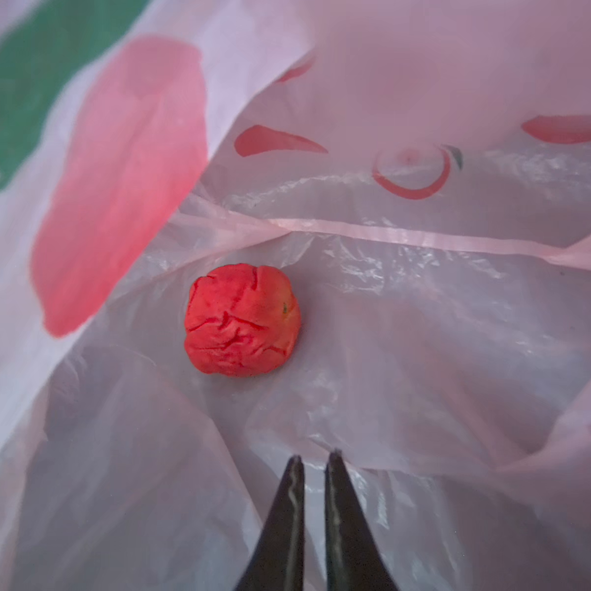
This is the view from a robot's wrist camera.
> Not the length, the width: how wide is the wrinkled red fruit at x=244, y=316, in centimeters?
7.4 cm
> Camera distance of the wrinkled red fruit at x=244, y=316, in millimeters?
203 mm
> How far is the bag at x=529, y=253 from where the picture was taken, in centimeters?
21.1 cm
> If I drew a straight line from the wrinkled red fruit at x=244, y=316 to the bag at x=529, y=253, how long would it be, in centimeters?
18.4 cm
